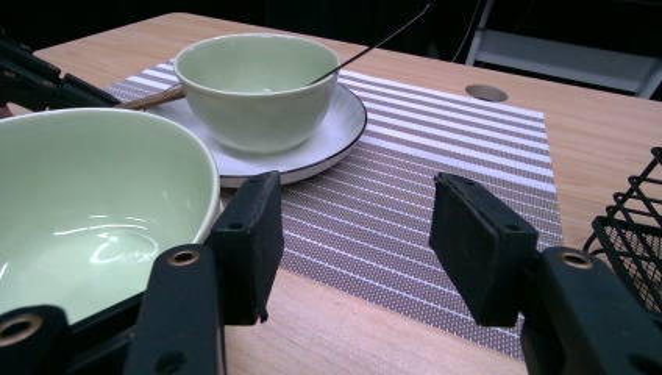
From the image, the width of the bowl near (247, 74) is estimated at ninety-eight millimetres.
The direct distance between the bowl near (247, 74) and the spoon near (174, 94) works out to sixty-six millimetres.
